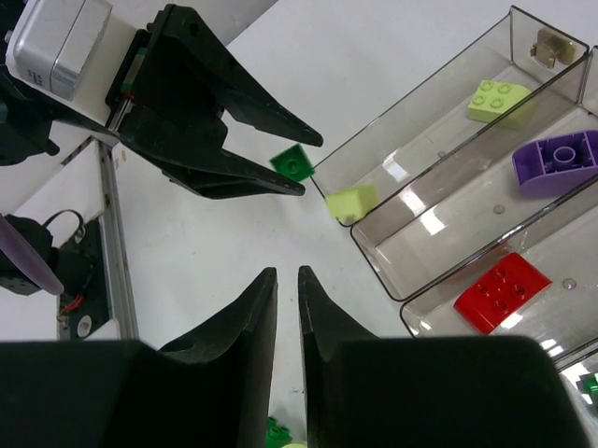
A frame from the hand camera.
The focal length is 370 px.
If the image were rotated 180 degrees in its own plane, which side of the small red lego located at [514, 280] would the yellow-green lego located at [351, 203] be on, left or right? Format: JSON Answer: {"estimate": "right"}
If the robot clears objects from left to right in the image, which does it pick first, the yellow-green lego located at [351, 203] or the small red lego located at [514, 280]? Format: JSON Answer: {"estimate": "the yellow-green lego"}
